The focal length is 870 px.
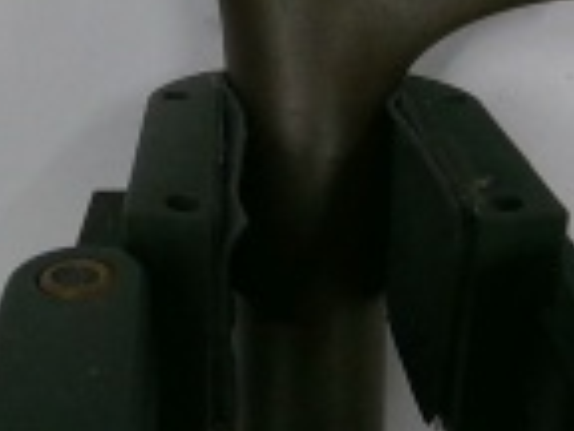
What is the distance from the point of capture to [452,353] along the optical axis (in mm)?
81

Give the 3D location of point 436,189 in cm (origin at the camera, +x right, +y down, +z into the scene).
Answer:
(1.4, -0.2, 8.0)

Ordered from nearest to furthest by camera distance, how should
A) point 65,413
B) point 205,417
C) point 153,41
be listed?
point 65,413, point 205,417, point 153,41

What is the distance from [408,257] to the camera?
0.295 ft

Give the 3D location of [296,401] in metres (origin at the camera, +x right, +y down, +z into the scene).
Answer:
(0.001, 0.020, 0.096)

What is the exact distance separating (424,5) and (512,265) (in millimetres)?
30

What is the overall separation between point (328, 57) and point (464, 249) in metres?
0.026

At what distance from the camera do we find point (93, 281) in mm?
73

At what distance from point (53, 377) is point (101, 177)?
0.053 metres

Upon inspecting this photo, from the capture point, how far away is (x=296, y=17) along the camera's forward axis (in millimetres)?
89

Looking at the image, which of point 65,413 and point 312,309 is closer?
point 65,413

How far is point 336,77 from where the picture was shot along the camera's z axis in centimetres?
9.1

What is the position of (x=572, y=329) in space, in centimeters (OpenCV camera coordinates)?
(2.3, 0.9, 7.3)

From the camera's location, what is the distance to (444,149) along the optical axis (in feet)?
0.275

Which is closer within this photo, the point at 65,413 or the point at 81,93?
the point at 65,413

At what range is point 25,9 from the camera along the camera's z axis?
0.108 m

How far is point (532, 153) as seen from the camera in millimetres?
108

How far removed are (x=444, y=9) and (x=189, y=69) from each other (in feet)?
0.111

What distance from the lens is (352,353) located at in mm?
97

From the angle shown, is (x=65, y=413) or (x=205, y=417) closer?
(x=65, y=413)

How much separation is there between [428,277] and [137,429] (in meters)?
0.035

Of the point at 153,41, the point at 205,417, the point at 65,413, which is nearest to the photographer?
the point at 65,413
